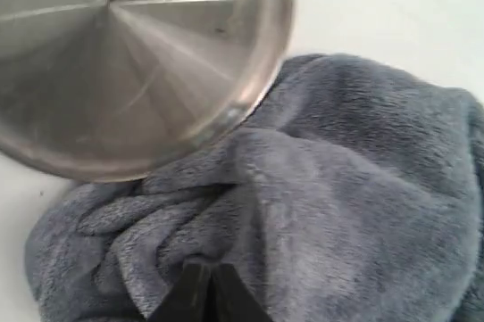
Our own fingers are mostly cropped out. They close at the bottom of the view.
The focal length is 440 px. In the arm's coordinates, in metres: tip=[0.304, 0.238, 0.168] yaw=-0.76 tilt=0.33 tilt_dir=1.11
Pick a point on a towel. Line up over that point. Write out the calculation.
Towel: at (347, 197)
Where the gripper would land: (224, 251)
Error right in the image: about 0.058 m
Error up in the image: about 0.030 m
Image right, in the arm's axes = (cos(yaw), sin(yaw)) = (cos(-0.76), sin(-0.76)) = (0.725, -0.689)
Image up, in the arm's axes = (-sin(yaw), cos(yaw)) = (0.689, 0.725)
Move = error right * image right + error up * image up = 0.058 * (0.725, -0.689) + 0.030 * (0.689, 0.725) = (0.063, -0.018) m
Goal = tip + move = (0.304, 0.238) + (0.063, -0.018) = (0.367, 0.220) m
Distance to move = sqrt(0.063^2 + (-0.018)^2) = 0.066 m
Already lined up (within 0.02 m)? 0.066 >= 0.02, so no
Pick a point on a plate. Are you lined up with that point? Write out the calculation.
Plate: at (98, 80)
Where the gripper would land: (224, 251)
Error right in the image: about -0.091 m
Error up in the image: about 0.105 m
Image right, in the arm's axes = (cos(yaw), sin(yaw)) = (cos(-0.76), sin(-0.76)) = (0.725, -0.689)
Image up, in the arm's axes = (-sin(yaw), cos(yaw)) = (0.689, 0.725)
Move = error right * image right + error up * image up = -0.091 * (0.725, -0.689) + 0.105 * (0.689, 0.725) = (0.006, 0.139) m
Goal = tip + move = (0.304, 0.238) + (0.006, 0.139) = (0.310, 0.377) m
Distance to move = sqrt(0.006^2 + 0.139^2) = 0.139 m
Lined up (within 0.02 m)? 0.139 >= 0.02, so no
